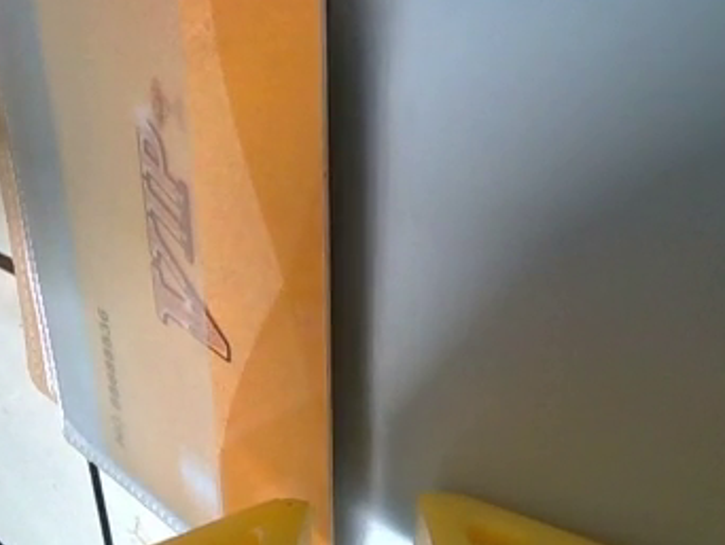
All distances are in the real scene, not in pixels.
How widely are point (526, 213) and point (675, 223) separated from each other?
0.040ft

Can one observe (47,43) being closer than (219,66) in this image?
No

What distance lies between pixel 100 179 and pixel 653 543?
0.075 metres

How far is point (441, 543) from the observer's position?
0.259ft

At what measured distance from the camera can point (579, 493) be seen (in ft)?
0.252

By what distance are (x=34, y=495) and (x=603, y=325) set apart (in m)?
0.177

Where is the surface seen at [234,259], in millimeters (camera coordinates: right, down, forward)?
(-14, -1, 90)

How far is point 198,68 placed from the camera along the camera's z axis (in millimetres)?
83

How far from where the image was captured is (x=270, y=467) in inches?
3.91

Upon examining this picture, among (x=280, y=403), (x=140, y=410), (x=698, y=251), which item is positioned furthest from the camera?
(x=140, y=410)

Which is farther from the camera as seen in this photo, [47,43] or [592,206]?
[47,43]

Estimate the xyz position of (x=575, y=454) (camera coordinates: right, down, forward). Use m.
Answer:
(0.019, 0.016, 0.075)

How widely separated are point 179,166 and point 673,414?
0.056 metres

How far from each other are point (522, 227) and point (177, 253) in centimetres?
4.4

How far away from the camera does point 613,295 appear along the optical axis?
0.221 ft

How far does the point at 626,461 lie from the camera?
7.2 cm

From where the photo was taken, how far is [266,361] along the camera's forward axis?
9.2cm

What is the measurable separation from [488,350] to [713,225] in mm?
24

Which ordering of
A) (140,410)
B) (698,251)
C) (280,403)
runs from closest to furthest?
(698,251), (280,403), (140,410)

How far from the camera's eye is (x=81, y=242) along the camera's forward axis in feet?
0.375

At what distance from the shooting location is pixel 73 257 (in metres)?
0.118

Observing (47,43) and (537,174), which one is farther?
(47,43)

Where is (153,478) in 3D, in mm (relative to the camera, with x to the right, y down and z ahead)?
(-30, 30, 123)
